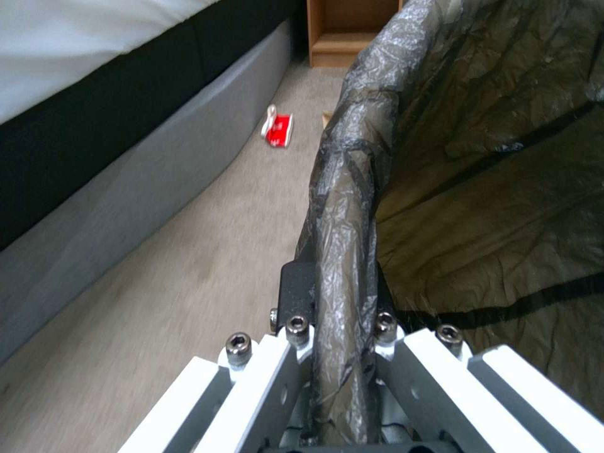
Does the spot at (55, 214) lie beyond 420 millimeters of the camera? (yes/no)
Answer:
Yes.
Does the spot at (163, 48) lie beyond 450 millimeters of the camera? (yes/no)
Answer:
Yes.
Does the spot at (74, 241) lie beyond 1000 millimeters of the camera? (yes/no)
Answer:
No.
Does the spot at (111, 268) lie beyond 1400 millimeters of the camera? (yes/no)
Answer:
No.
